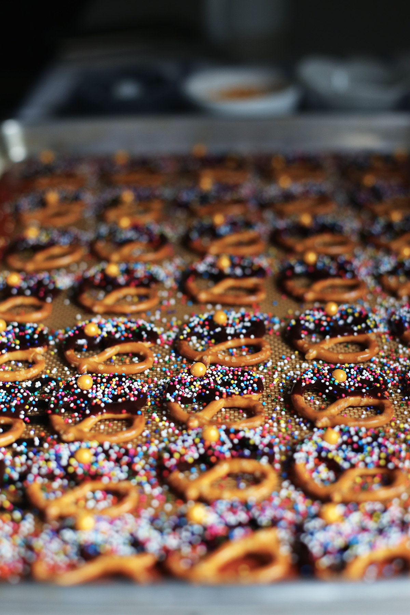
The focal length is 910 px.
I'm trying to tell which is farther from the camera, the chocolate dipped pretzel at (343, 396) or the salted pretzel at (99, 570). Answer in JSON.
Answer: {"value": "chocolate dipped pretzel"}
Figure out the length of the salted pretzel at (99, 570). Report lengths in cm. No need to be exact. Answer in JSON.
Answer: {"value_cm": 5}
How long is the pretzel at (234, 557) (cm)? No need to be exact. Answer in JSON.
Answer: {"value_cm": 5}
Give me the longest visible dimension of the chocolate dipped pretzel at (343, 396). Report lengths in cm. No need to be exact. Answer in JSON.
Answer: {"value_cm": 5}
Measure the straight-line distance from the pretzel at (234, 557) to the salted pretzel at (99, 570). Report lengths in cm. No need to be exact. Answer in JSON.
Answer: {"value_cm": 5}
